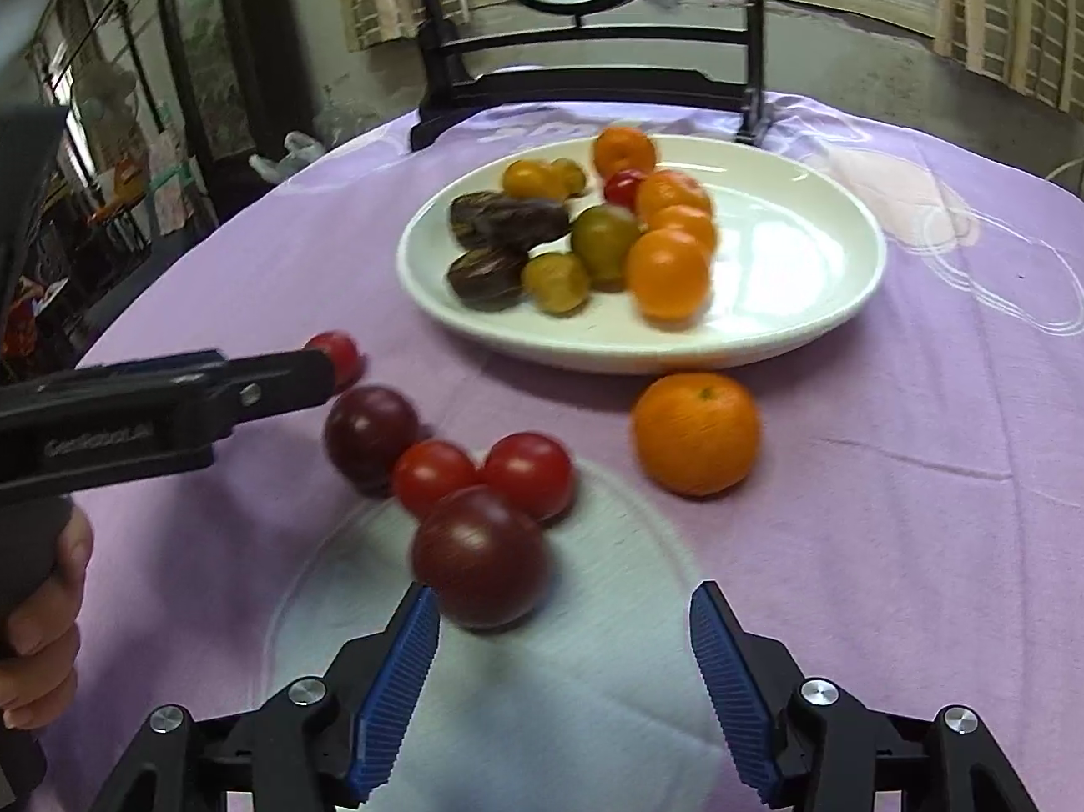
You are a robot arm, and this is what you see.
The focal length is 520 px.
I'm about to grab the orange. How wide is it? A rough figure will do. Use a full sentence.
Measured across, the orange comes to 4 centimeters.
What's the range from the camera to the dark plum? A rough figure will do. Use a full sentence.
The scene depth at the dark plum is 17 centimeters.
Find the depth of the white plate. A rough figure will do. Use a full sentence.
The range from the camera to the white plate is 24 centimeters.
